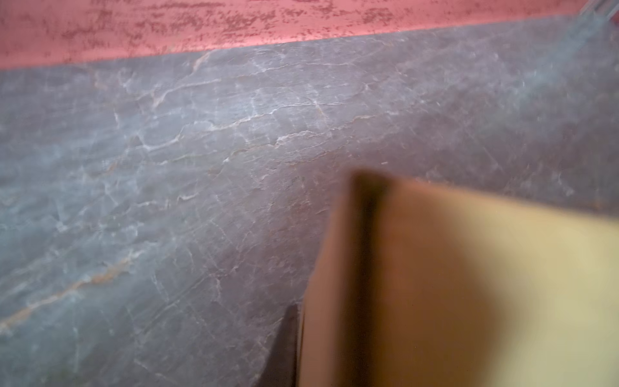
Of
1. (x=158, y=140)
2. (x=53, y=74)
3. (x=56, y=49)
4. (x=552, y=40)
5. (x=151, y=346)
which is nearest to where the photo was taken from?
(x=151, y=346)

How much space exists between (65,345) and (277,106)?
0.744 ft

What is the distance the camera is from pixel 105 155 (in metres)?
0.192

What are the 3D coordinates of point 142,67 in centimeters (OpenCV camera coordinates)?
(-19.4, -13.7, 25.6)

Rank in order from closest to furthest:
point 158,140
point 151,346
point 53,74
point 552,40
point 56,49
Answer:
point 151,346, point 158,140, point 53,74, point 56,49, point 552,40

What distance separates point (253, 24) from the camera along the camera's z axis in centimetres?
29.9

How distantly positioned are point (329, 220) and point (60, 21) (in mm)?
370

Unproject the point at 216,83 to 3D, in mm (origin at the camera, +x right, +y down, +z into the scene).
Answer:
(-103, -115, 248)

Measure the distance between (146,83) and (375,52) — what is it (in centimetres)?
28.3

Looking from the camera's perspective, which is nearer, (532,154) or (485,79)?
(532,154)

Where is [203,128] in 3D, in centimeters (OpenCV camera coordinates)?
(-10.1, -5.7, 21.3)

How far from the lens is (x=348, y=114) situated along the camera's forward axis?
0.232 metres

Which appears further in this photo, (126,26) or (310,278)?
(126,26)

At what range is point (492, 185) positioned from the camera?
195mm

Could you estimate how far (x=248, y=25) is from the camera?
0.980 feet

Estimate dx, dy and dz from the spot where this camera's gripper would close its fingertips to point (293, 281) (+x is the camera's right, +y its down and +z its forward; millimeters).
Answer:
(-8, 6, 53)

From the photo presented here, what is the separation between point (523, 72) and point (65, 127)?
20.80 inches

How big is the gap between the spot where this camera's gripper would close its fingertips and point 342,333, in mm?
59

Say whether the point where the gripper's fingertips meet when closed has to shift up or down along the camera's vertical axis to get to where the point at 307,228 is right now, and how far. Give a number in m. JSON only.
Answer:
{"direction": "up", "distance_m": 0.025}

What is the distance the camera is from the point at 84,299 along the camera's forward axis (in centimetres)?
13.7

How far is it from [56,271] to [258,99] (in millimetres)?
205

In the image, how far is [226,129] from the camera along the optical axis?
0.700 feet

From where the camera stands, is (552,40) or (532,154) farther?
(552,40)

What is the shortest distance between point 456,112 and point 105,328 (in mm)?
346

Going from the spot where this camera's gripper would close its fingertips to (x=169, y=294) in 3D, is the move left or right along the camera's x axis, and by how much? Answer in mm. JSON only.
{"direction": "left", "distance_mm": 88}

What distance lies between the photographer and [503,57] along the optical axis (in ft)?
0.997

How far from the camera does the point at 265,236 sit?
16.2 cm
